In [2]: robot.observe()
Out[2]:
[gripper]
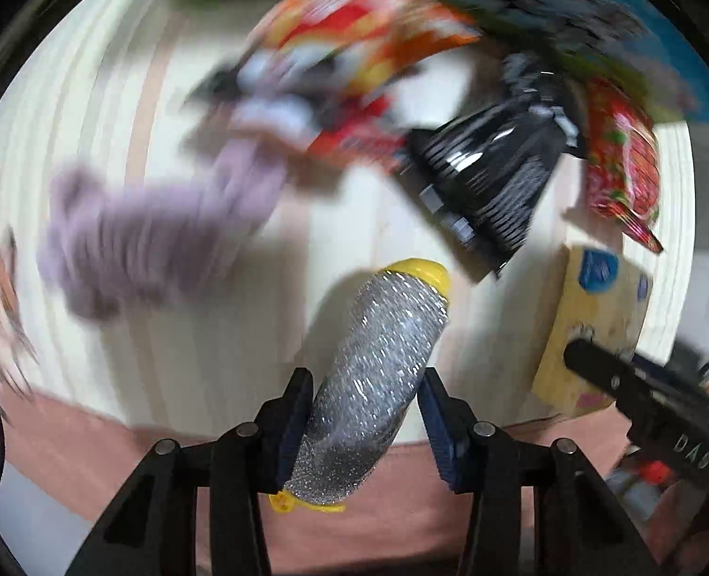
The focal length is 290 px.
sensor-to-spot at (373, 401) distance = 9.2 cm
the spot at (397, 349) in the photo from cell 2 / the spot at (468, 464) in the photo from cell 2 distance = 4.6 cm
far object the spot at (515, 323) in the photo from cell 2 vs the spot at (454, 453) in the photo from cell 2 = The spot at (515, 323) in the photo from cell 2
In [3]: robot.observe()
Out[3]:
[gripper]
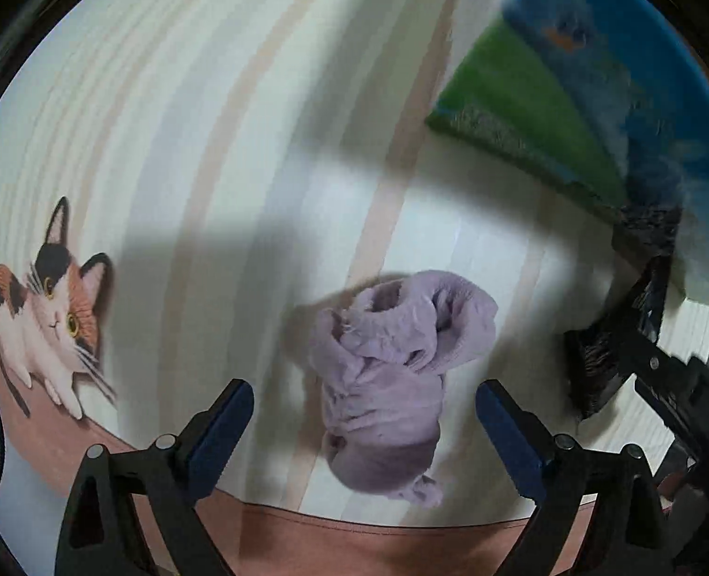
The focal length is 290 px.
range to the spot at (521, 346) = 20.5 cm
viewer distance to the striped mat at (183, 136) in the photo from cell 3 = 17.3 cm
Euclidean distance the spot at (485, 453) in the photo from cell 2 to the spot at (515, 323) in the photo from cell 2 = 12.6 cm
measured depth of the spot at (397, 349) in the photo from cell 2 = 9.7 cm
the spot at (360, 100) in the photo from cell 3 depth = 17.7 cm
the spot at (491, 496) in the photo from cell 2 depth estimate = 4.3 cm
